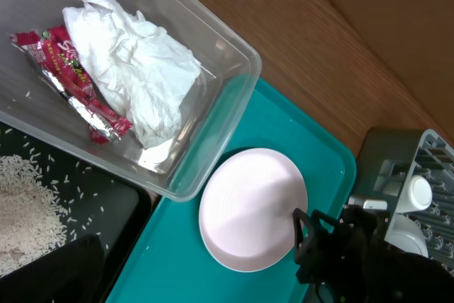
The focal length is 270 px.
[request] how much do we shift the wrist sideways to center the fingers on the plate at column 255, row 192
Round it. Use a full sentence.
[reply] Lining my fingers up with the plate at column 255, row 192 takes a sideways move of 3 centimeters right.
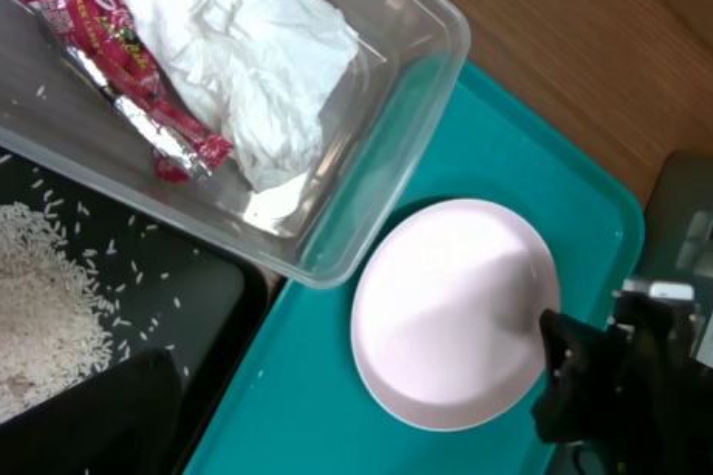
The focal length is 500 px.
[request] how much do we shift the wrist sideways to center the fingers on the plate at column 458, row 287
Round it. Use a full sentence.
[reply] Lining my fingers up with the plate at column 458, row 287 takes a sideways move of 3 centimeters right.
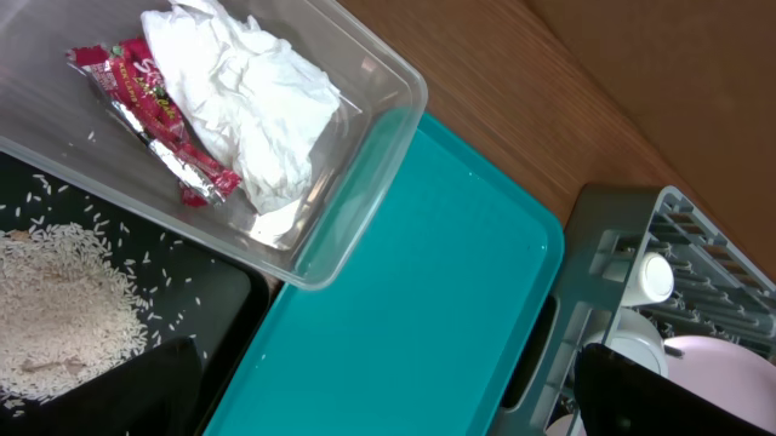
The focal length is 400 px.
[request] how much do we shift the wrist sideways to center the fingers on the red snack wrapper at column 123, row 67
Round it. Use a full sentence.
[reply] Lining my fingers up with the red snack wrapper at column 123, row 67 takes a sideways move of 19 centimeters left.
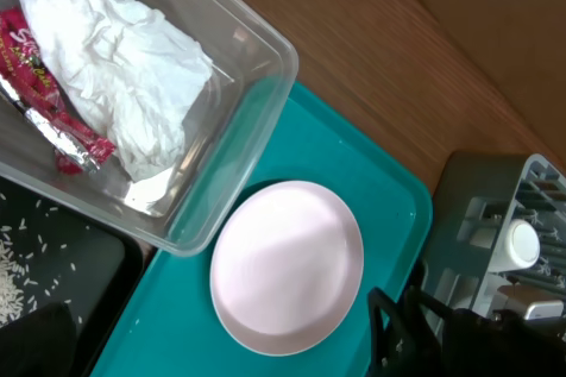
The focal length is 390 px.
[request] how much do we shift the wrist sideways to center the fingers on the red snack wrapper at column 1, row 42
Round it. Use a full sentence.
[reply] Lining my fingers up with the red snack wrapper at column 1, row 42 takes a sideways move of 18 centimeters left.
